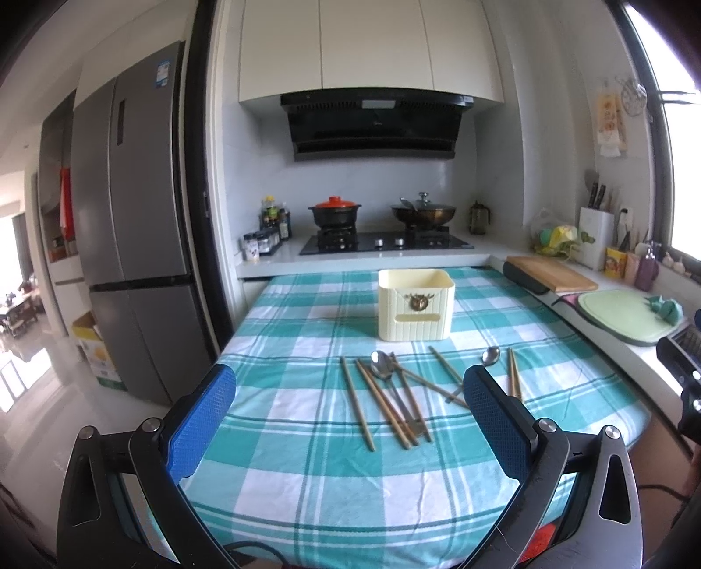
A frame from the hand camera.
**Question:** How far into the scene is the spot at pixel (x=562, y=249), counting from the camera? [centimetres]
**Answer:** around 85.8 centimetres

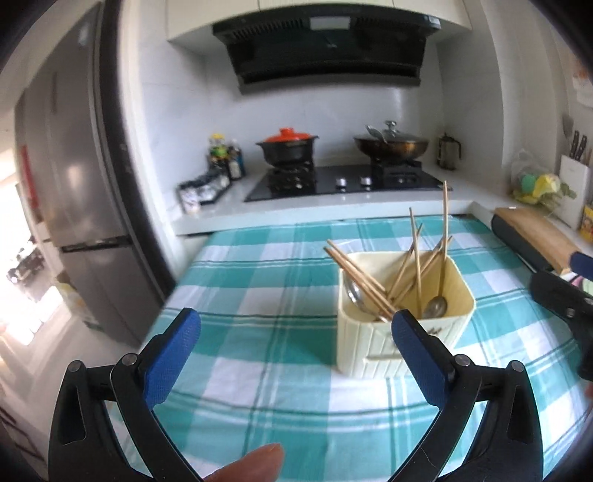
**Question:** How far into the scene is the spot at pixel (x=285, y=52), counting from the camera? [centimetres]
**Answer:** around 72.0 centimetres

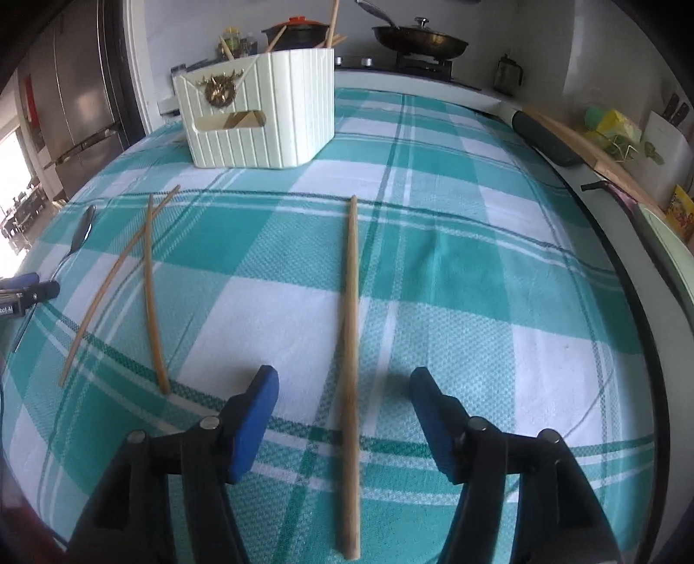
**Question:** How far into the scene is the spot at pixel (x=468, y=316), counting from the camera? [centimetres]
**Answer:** around 14.2 centimetres

